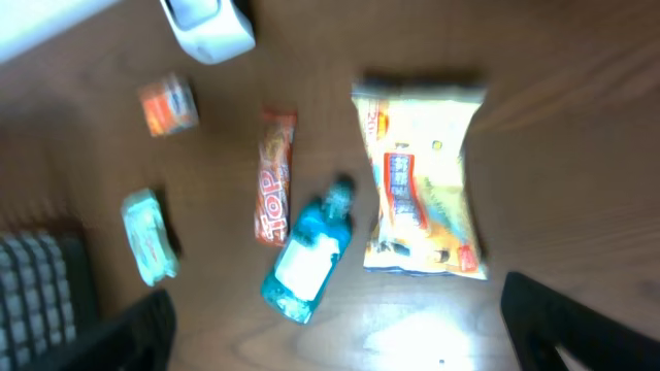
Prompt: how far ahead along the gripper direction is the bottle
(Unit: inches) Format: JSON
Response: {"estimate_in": 10.2}

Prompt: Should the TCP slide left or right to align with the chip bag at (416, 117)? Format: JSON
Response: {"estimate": "right"}

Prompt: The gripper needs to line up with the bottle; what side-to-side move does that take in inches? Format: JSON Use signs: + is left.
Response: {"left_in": 0.4}

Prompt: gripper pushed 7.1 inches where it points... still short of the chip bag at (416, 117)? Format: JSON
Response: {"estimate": true}

